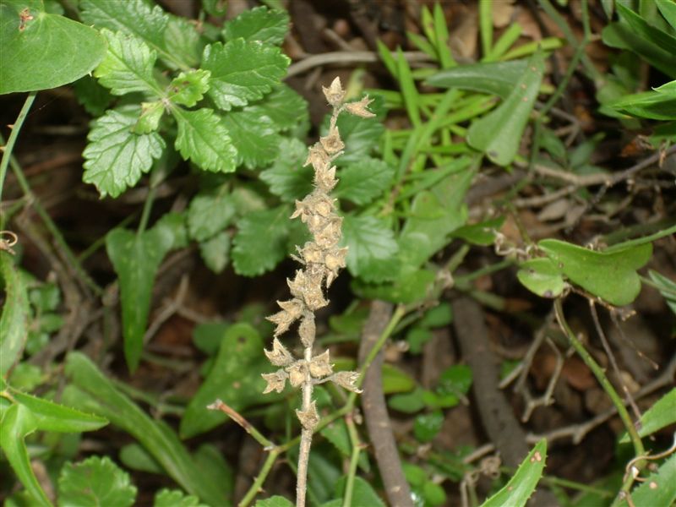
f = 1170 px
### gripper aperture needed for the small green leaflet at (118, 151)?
2.2 cm

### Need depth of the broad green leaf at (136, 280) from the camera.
34.3 cm

